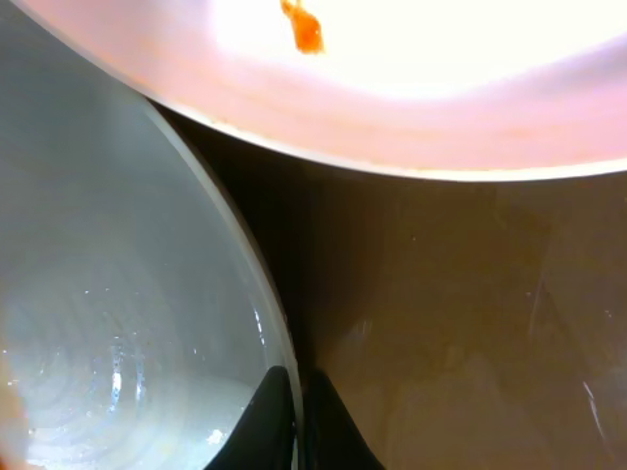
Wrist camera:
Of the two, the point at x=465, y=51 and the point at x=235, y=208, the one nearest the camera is the point at x=465, y=51.
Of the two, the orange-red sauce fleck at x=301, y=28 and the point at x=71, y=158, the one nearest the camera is the orange-red sauce fleck at x=301, y=28.
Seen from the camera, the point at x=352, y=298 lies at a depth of 9.5 centimeters.
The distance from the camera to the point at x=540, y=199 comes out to 8.2 centimeters.
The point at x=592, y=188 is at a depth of 7.9 centimeters.
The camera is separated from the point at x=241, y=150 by 9.1 centimeters.
